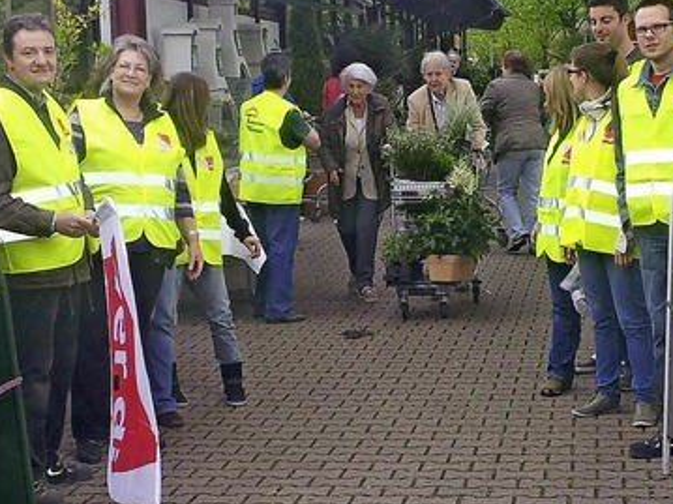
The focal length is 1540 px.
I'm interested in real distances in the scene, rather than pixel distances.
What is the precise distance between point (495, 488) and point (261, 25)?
12.1 metres

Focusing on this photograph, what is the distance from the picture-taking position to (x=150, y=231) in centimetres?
701

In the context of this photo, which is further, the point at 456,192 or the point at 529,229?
the point at 529,229

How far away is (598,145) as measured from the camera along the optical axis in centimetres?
716

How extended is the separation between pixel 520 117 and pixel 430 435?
7500 mm

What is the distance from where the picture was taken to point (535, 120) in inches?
575

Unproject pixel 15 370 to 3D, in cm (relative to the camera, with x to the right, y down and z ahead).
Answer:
(-110, 41, 534)

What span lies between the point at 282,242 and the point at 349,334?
2.86ft

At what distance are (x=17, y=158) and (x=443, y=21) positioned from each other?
32225mm

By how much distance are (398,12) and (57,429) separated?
2536 centimetres

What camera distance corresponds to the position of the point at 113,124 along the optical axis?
6887mm

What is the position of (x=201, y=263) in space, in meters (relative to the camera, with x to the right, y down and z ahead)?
(-0.66, 0.05, 7.56)

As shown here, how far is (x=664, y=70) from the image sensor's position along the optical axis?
6526mm

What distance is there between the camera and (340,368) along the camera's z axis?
936 centimetres

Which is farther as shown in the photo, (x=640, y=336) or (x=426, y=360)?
(x=426, y=360)

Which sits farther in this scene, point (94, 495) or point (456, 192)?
point (456, 192)

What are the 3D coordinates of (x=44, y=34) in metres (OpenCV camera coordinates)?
(-1.18, -0.88, 6.25)

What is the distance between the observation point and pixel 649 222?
6573 mm

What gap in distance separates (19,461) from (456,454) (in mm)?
2347

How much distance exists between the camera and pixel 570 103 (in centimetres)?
797

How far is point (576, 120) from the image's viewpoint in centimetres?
797

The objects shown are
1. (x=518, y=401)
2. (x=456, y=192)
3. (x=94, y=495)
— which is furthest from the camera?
(x=456, y=192)

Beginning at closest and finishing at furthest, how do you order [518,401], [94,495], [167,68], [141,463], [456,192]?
[141,463] < [94,495] < [518,401] < [456,192] < [167,68]
